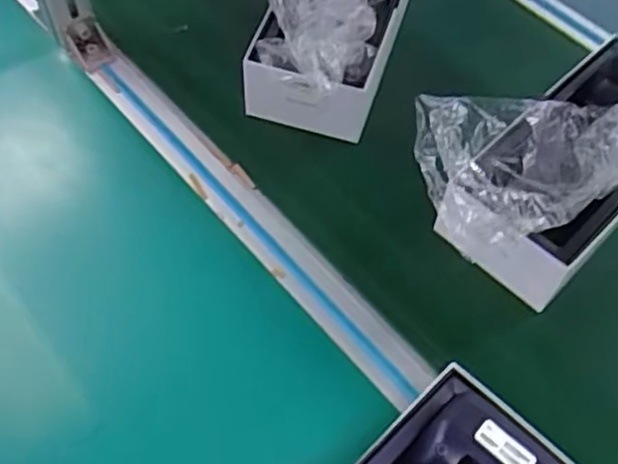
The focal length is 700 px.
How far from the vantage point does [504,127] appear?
1.949ft

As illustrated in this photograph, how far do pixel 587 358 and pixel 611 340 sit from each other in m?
0.04

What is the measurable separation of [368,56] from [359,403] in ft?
1.00

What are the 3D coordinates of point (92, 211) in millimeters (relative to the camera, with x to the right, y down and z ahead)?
(-202, -20, 654)

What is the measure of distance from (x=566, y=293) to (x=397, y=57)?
45.4 centimetres

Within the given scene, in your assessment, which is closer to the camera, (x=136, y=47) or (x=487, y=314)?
(x=487, y=314)

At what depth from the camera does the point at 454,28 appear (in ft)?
3.04

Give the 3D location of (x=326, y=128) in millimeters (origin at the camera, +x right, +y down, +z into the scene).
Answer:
(17, -101, 680)

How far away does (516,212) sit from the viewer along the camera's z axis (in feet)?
1.78

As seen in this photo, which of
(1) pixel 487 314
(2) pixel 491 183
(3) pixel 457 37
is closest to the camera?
(2) pixel 491 183

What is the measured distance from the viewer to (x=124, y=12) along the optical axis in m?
0.79

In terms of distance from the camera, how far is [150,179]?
645mm

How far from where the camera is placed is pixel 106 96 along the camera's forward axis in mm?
697

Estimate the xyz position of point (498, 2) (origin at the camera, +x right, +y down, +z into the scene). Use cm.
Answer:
(24.1, -29.3, 88.2)

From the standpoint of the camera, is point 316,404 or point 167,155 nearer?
point 316,404

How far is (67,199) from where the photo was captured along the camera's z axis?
0.66m

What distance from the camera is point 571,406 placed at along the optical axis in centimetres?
58.9

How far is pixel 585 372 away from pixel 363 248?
217 millimetres

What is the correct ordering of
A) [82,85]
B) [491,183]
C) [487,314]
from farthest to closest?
1. [82,85]
2. [487,314]
3. [491,183]

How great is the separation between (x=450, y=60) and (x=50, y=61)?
20.72 inches

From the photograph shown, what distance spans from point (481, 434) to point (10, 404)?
424 mm

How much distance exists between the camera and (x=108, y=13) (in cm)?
80.2

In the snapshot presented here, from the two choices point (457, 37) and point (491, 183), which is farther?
point (457, 37)
